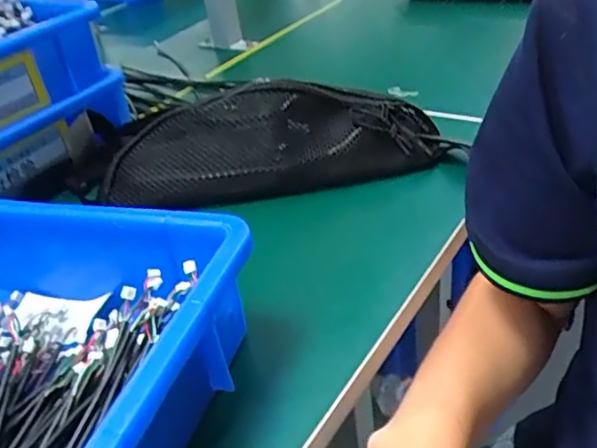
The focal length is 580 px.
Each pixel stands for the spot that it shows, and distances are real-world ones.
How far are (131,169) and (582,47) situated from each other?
0.34m

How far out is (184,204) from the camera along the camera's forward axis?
18.89 inches

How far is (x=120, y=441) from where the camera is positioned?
25.4 cm

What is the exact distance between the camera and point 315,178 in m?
0.47

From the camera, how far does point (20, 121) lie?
0.50m

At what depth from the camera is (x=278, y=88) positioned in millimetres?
477

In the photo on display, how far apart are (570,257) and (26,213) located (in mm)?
325

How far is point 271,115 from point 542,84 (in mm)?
237

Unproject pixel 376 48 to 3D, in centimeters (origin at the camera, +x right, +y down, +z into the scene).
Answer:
(13.3, -30.0, 99.4)

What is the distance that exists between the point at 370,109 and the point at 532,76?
20.9 centimetres

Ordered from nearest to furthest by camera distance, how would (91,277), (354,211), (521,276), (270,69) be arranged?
1. (521,276)
2. (91,277)
3. (354,211)
4. (270,69)

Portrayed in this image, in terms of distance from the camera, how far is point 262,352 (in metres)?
0.35

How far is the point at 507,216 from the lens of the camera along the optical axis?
316 millimetres

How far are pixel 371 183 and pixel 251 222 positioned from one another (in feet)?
0.33

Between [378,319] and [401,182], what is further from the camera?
[401,182]

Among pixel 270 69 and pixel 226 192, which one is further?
pixel 270 69

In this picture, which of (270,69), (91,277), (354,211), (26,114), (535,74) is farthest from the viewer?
(270,69)

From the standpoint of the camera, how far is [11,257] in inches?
15.84

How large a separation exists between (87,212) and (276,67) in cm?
57.0

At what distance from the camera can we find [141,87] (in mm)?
729

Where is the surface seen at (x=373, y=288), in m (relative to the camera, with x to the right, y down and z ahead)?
(0.049, 0.042, 0.382)

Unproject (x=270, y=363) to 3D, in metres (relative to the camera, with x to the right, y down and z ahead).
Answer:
(-0.016, 0.082, 0.341)

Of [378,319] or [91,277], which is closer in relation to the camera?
[378,319]
